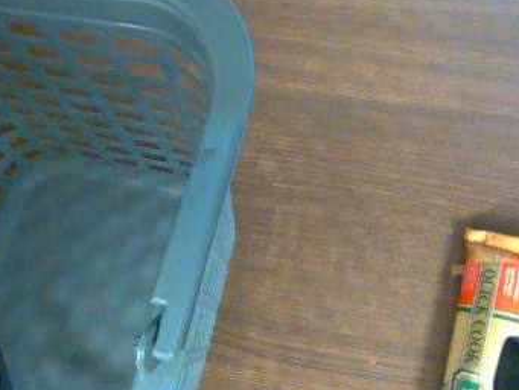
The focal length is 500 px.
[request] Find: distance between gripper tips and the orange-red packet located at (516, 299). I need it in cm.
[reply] Something like 36.9 cm.
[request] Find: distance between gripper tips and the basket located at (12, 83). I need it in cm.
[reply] Something like 34.1 cm.
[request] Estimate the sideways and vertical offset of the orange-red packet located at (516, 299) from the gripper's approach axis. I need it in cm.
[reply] It's 21.0 cm right and 17.8 cm down in the gripper's frame.
